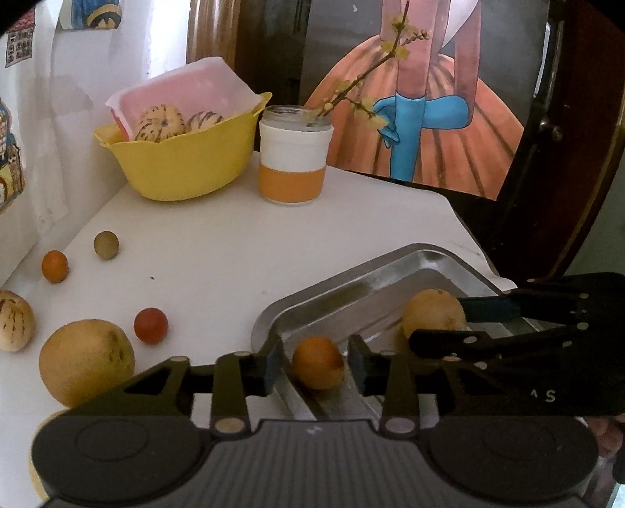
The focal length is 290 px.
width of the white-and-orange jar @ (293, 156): 74 mm
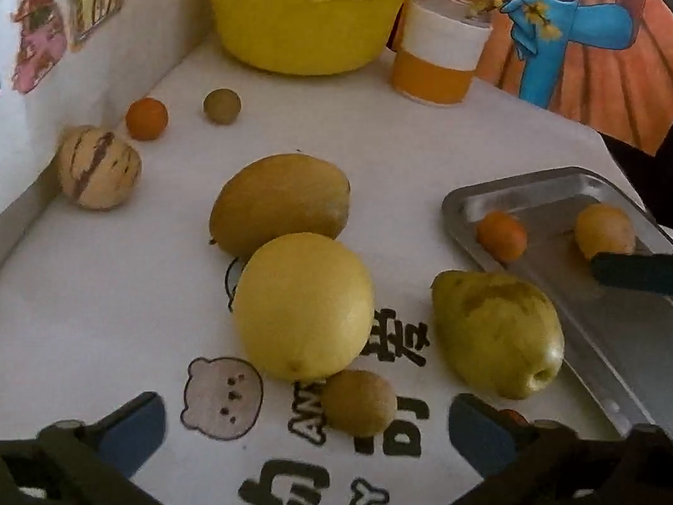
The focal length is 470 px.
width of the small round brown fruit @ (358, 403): 30 mm
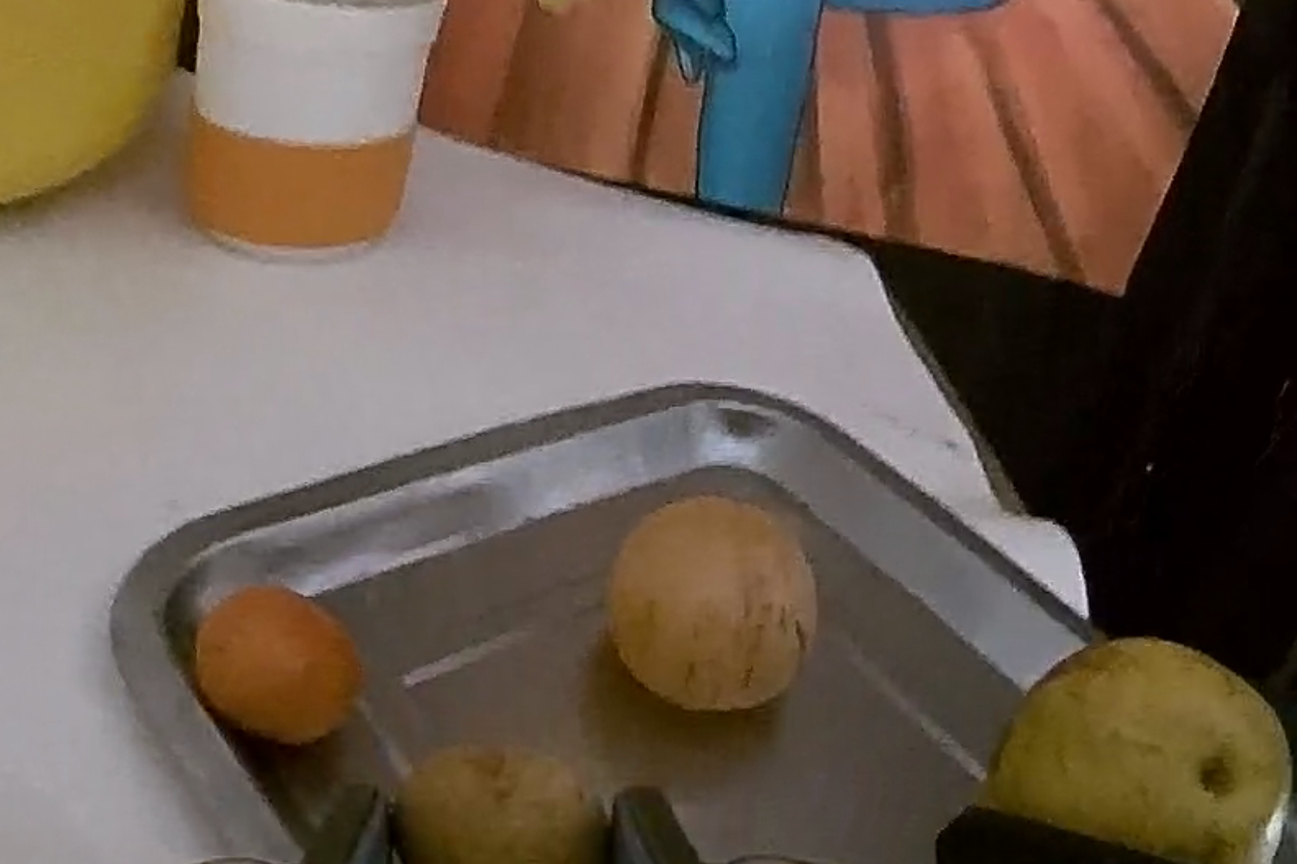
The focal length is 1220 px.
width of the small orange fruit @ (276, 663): 34 mm
